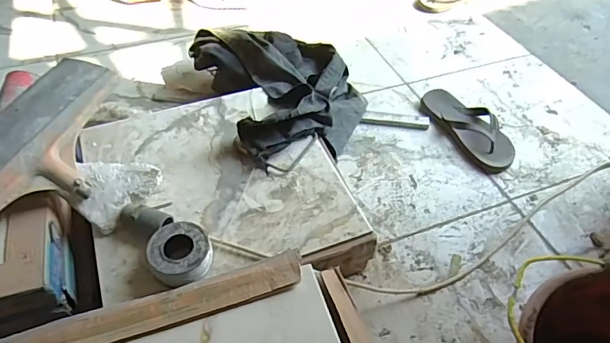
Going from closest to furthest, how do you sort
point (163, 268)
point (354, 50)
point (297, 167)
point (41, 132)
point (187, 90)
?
1. point (163, 268)
2. point (41, 132)
3. point (297, 167)
4. point (187, 90)
5. point (354, 50)

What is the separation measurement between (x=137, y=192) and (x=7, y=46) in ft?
2.84

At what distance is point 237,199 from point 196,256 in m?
0.14

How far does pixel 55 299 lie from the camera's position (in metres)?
0.63

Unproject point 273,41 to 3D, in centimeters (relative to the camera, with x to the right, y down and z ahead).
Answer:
(-7.5, -30.5, 107.2)

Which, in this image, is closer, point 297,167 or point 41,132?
point 41,132

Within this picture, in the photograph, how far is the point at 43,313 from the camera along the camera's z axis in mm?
624

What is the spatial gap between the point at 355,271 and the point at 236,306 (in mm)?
278

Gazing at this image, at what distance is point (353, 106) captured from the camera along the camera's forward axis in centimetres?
106.8

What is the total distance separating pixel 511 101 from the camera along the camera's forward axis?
1.15m

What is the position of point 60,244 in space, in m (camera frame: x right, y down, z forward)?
(-0.357, 0.107, 0.670)

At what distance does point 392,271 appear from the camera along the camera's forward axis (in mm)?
801

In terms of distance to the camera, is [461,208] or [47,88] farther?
[461,208]

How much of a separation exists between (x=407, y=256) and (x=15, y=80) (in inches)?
28.79

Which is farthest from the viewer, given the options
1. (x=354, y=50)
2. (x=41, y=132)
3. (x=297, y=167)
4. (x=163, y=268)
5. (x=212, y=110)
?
(x=354, y=50)

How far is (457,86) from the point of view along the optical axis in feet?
3.90

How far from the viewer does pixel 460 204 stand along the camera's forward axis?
91.2 cm

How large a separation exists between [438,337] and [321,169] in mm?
331

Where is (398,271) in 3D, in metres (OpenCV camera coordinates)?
(0.164, 0.176, 0.802)

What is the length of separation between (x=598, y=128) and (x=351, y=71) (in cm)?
61.8

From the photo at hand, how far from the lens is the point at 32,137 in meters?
0.68

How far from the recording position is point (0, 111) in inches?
28.14

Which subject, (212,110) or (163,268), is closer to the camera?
(163,268)
